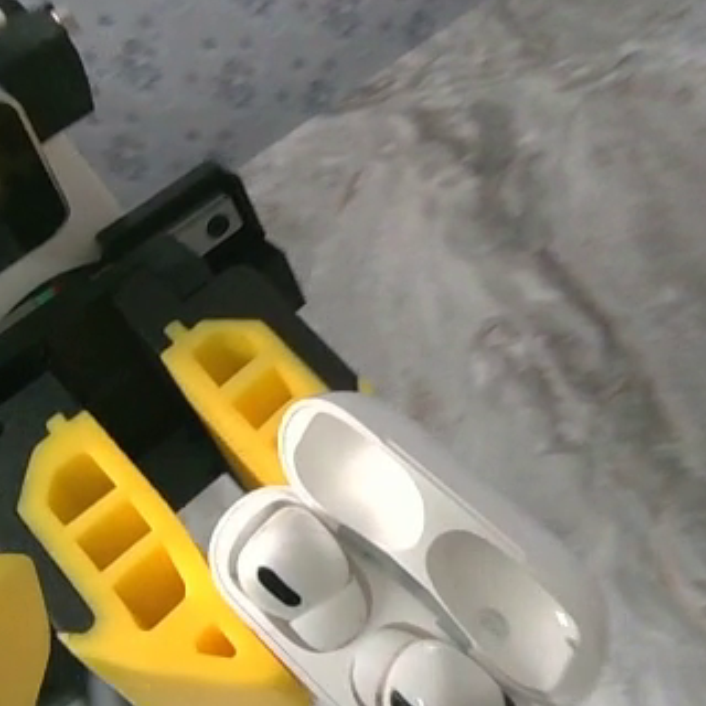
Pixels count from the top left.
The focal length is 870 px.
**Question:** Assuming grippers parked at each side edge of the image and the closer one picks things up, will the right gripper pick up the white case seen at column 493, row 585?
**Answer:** Yes.

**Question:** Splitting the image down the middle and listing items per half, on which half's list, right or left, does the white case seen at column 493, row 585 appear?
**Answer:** Right.

